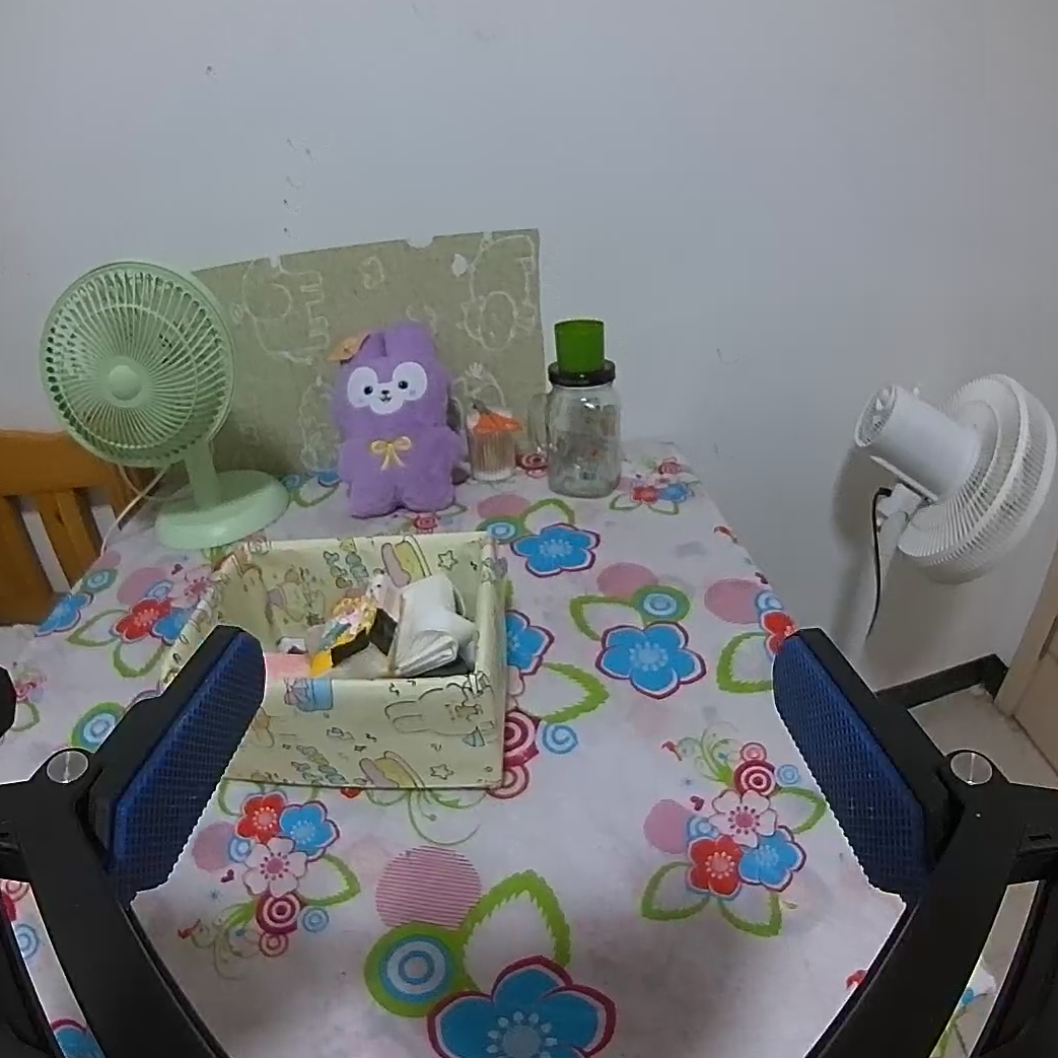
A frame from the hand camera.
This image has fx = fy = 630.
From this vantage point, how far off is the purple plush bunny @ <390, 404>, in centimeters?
67.8 centimeters
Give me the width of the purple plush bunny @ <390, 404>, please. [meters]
0.127 meters
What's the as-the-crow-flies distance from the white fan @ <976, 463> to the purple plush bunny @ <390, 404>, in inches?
28.6 inches
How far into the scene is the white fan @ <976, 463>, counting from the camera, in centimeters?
63.8 centimeters
